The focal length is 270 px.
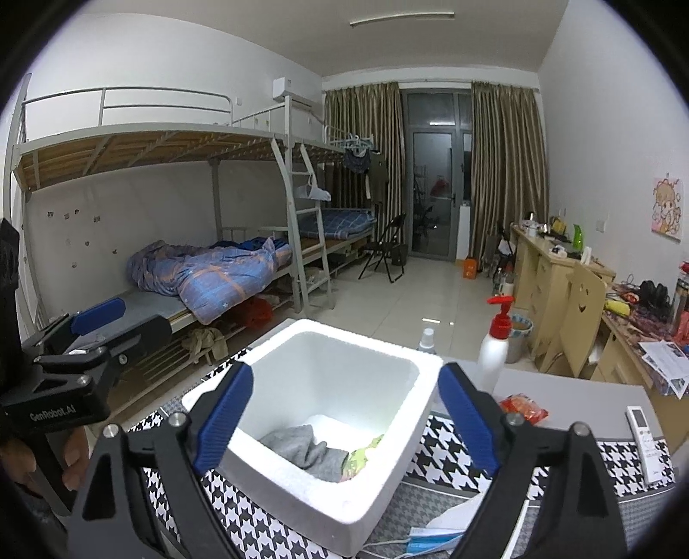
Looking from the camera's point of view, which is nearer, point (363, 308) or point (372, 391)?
point (372, 391)

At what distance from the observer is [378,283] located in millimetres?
2977

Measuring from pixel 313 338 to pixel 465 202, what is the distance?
3770 mm

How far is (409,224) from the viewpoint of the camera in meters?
3.851

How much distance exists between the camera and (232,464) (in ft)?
0.545

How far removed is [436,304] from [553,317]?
1202 millimetres

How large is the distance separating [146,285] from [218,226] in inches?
43.25

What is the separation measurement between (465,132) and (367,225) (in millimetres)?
2059

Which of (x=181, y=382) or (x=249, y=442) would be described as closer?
(x=249, y=442)

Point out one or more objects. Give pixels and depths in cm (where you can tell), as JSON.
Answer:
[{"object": "white foam box", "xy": [370, 343], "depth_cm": 26.9}, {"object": "houndstooth tablecloth", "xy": [452, 456], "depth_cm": 28.3}, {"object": "grey cloth", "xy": [310, 447], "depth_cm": 27.2}, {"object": "red snack packet", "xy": [523, 406], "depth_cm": 31.4}, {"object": "white remote", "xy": [644, 430]}, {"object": "small spray bottle", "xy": [426, 340], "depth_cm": 35.7}]

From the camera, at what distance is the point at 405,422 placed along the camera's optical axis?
170 mm

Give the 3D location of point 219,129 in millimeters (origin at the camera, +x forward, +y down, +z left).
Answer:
(1225, -976, 746)

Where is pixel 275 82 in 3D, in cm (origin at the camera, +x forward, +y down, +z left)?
(252.6, -273.7, 90.1)

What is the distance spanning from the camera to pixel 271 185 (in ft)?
9.929

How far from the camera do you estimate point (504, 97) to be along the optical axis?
2368 millimetres

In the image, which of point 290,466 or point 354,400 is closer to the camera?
point 290,466

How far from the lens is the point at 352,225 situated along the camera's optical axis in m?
3.345

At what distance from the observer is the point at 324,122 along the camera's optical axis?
12.086ft
